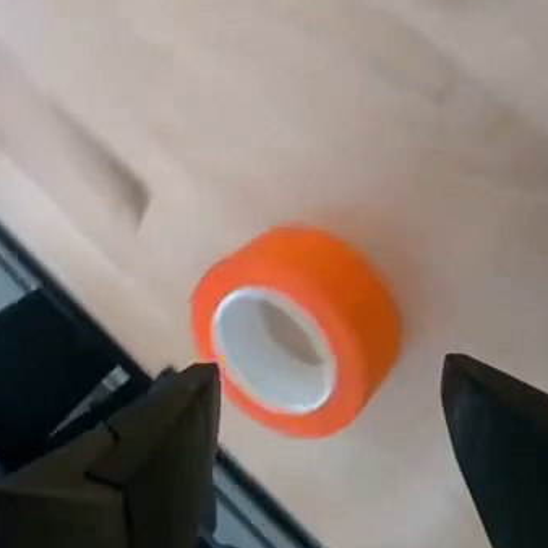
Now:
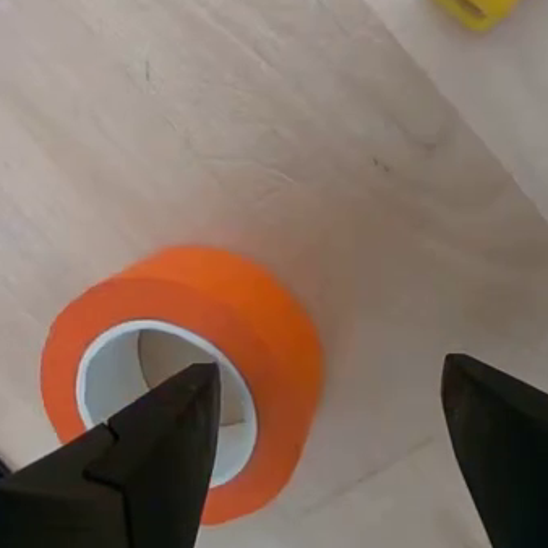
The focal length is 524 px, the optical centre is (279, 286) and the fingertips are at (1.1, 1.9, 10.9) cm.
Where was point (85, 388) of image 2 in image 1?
[219, 337]
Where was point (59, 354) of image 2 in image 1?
[198, 314]
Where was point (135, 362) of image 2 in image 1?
[256, 316]
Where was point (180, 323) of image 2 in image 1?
[275, 292]
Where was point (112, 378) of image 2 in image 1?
[241, 328]
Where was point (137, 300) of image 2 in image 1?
[244, 275]
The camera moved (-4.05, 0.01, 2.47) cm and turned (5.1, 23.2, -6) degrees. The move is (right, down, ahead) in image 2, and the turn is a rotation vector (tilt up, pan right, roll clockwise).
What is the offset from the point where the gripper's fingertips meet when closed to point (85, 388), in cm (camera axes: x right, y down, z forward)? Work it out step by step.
Match in image 1: (219, 337)
Lens distortion: small
With the camera's turn undone = (219, 337) rotated by (-5.1, -23.2, 6) degrees = (-32, 376)
Parallax in x = -32 - 85 = -117 px
Pixels from centre = -32 - 279 = -311 px
Depth = (focal length * move right - pixels from centre * move ahead) / parallax = (524 * (-4.05) - (-311) * 2.47) / (-117) = (-2122.2 - (-768.17)) / (-117) = -1354.03 / (-117) = 11.6 cm
Right of the camera = (x - centre x) * depth / focal length = (85 - 279) * 11.6 / 524 = -4.3 cm
Down from the camera = (y - centre y) * depth / focal length = (388 - 286) * 11.6 / 524 = 2.3 cm
From the fingertips = (right, down, depth) - fingertips = (-4.3, 2.3, 11.6) - (1.1, 1.9, 10.9) = (-5.4, 0.4, 0.7) cm
Between the fingers? no
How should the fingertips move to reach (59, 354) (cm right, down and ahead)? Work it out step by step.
Match in image 1: (198, 314)
Lens distortion: small
With the camera's turn undone = (198, 314) rotated by (-5.1, -23.2, 6) degrees = (-56, 348)
Parallax in x = -56 - 59 = -115 px
Pixels from centre = -56 - 279 = -335 px
Depth = (focal length * move right - pixels from centre * move ahead) / parallax = (524 * (-4.05) - (-335) * 2.47) / (-115) = (-2122.2 - (-827.45)) / (-115) = -1294.75 / (-115) = 11.3 cm
Right of the camera = (x - centre x) * depth / focal length = (59 - 279) * 11.3 / 524 = -4.7 cm
Down from the camera = (y - centre y) * depth / focal length = (354 - 286) * 11.3 / 524 = 1.5 cm
From the fingertips = (right, down, depth) - fingertips = (-4.7, 1.5, 11.3) - (1.1, 1.9, 10.9) = (-5.8, -0.4, 0.4) cm
Between the fingers? no
